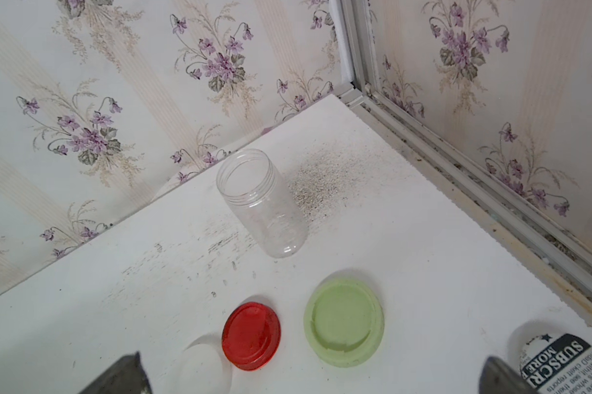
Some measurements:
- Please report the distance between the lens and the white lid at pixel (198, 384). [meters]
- 0.337 meters.
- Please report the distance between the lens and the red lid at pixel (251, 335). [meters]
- 0.345 meters.
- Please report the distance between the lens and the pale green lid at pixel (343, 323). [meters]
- 0.332 meters.
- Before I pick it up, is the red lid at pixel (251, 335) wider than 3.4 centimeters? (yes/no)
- yes
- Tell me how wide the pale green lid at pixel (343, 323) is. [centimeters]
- Looks like 8.1 centimeters.
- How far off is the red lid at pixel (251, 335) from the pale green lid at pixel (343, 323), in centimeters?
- About 9.7 centimeters apart.
